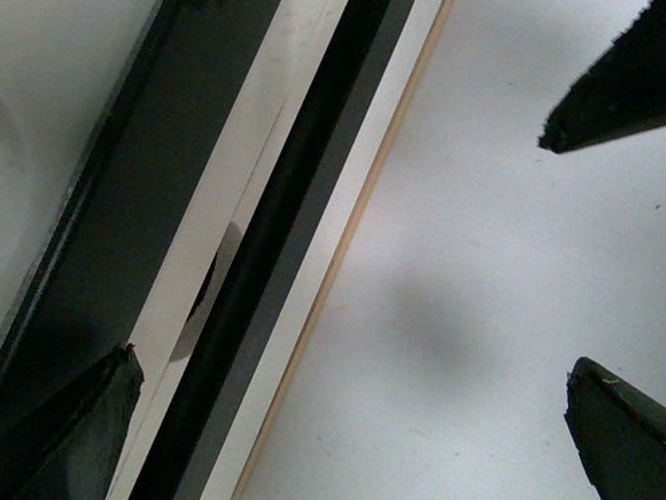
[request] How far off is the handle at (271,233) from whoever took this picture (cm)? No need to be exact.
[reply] The depth of the handle at (271,233) is 9 cm.
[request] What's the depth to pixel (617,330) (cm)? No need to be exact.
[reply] The camera is separated from pixel (617,330) by 23 cm.
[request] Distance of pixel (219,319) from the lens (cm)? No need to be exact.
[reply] The distance between the lens and pixel (219,319) is 9 cm.
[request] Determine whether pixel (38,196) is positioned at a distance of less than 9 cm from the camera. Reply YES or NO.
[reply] YES
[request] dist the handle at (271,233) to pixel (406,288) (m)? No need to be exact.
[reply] From the handle at (271,233) to pixel (406,288) it is 0.17 m.
